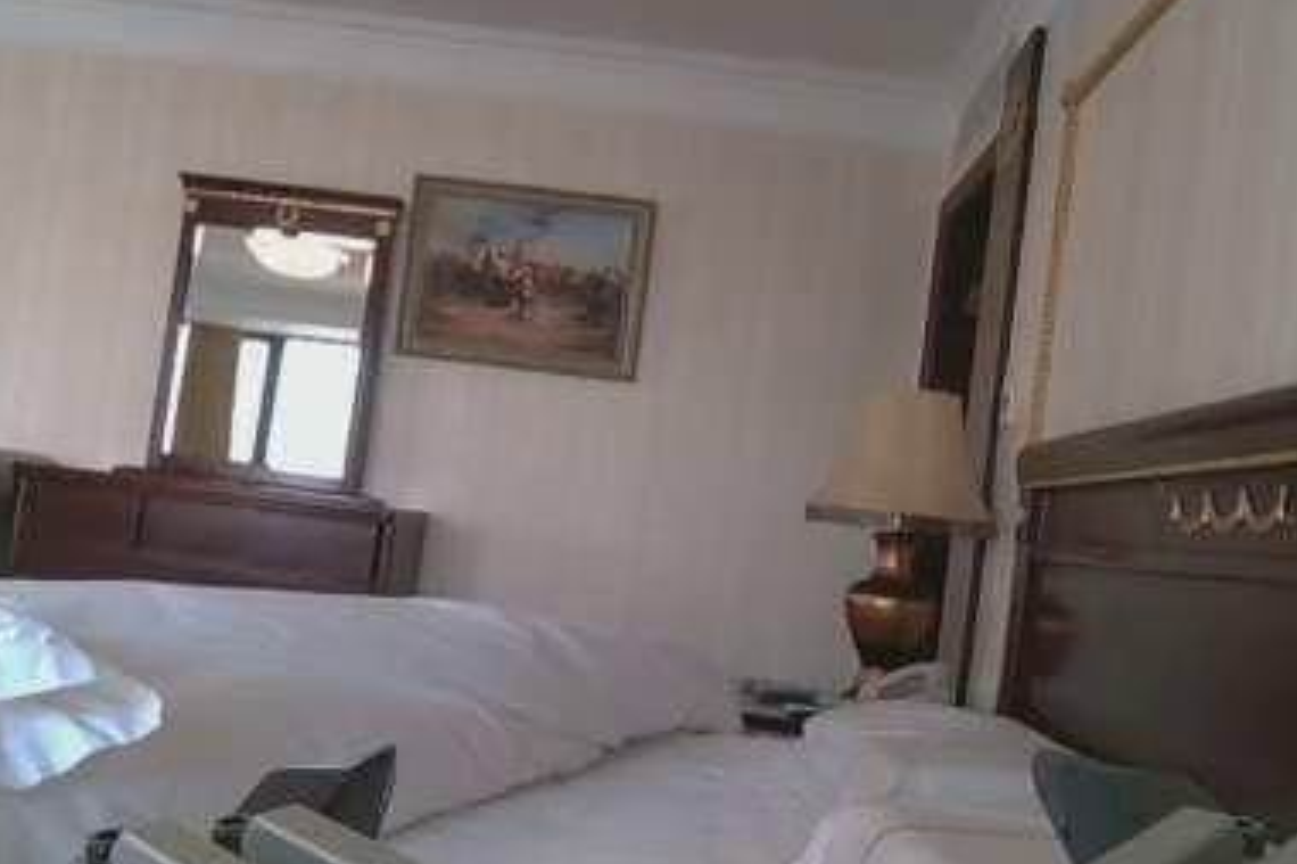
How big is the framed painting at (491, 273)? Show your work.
Actual size ≈ 75.9 cm
Endpoints: (408, 264), (642, 291)
Apparent size = √((642 − 408)² + (291 − 264)²) = 236 px
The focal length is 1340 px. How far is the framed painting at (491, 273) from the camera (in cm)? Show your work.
Depth = focal length × actual size ÷ apparent size = 1340 × 75.9 ÷ 236 = 431.0 cm
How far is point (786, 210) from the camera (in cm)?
430.4
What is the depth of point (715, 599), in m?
4.252
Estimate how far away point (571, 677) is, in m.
1.824
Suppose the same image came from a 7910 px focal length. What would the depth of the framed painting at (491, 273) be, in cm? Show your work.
Depth = focal length × actual size ÷ apparent size = 7910 × 75.9 ÷ 236 = 2543.9 cm
